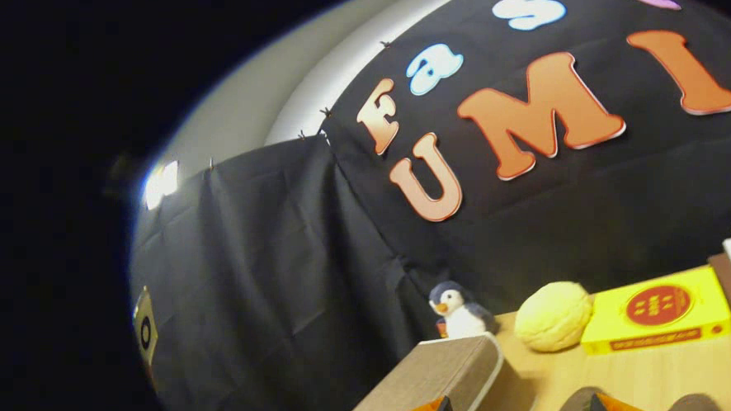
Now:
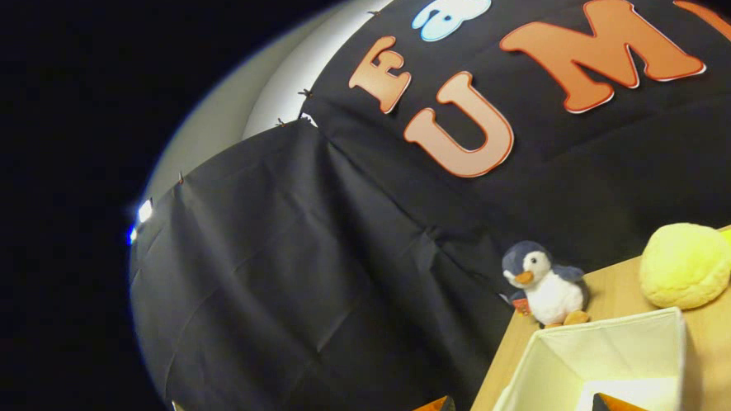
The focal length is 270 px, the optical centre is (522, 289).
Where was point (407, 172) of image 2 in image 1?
[391, 204]
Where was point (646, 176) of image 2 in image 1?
[560, 235]
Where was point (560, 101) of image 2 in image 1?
[494, 168]
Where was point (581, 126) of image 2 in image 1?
[511, 189]
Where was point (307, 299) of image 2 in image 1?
[294, 294]
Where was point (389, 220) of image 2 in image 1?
[371, 243]
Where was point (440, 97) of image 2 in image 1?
[415, 152]
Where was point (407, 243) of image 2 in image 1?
[381, 264]
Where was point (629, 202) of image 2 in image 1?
[546, 256]
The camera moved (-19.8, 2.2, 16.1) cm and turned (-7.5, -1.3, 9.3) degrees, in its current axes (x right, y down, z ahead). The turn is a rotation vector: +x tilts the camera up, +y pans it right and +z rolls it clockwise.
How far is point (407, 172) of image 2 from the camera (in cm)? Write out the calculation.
Same point in image 1: (391, 204)
Lens distortion: too large to triangulate
Estimated depth ≈ 73.5 cm
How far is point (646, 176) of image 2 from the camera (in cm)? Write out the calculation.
Same point in image 1: (560, 235)
Lens distortion: too large to triangulate
Estimated depth ≈ 51.2 cm
